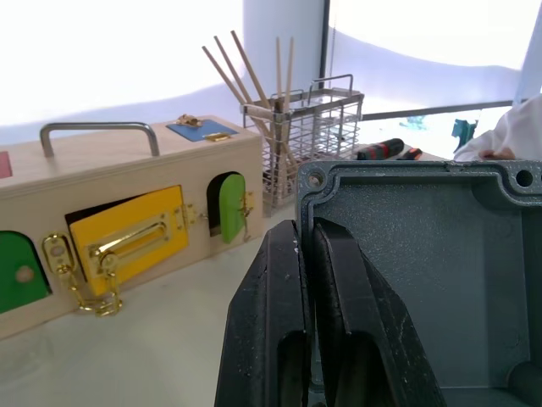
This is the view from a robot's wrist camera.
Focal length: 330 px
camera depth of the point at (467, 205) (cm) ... 11
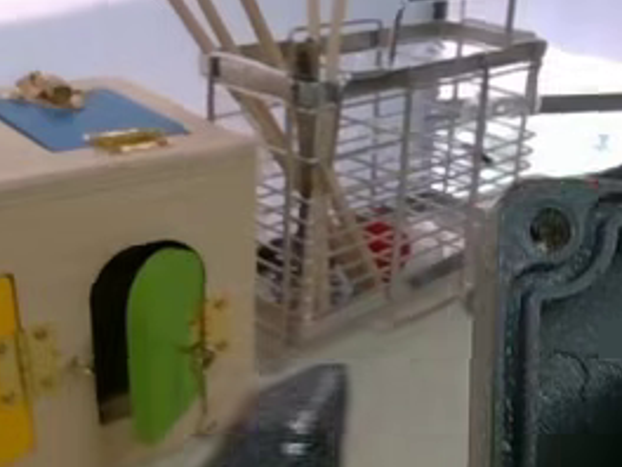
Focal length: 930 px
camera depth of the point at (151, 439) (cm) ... 38
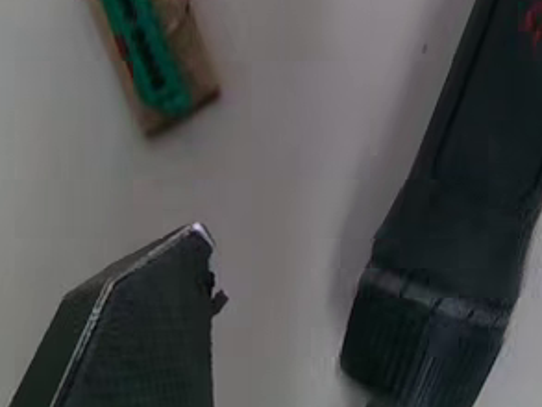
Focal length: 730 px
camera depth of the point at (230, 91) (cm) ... 20
